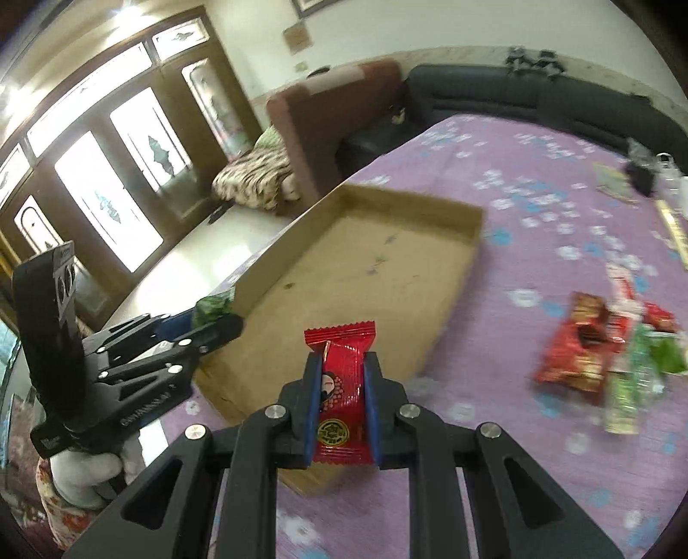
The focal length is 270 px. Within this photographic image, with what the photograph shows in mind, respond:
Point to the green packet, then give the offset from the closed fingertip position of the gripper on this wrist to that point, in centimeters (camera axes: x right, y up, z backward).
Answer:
[213, 305], offset (-9.4, 2.6, -4.6)

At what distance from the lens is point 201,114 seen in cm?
211.8

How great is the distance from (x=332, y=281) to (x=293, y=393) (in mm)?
199

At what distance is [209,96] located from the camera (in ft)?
6.88

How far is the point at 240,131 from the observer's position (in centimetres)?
259.9

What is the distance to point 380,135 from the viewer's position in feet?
3.95

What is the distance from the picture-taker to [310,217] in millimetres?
329

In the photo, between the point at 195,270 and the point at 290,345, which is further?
the point at 195,270

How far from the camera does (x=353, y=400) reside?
0.10m

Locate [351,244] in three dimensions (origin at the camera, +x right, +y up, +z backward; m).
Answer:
(0.011, 0.056, -0.312)

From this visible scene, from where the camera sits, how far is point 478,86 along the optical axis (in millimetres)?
930

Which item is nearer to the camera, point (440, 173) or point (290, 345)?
point (290, 345)

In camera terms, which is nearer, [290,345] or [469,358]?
[469,358]

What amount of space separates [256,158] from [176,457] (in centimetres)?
252.4

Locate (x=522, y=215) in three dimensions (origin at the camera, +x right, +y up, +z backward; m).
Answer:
(0.223, 0.093, -0.262)

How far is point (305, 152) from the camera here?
3.945 feet

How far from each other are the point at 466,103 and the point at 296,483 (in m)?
1.60

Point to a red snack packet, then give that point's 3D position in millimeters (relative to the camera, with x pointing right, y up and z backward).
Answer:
(342, 400), at (0, -43, -99)

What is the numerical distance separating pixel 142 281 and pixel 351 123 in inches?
103.84
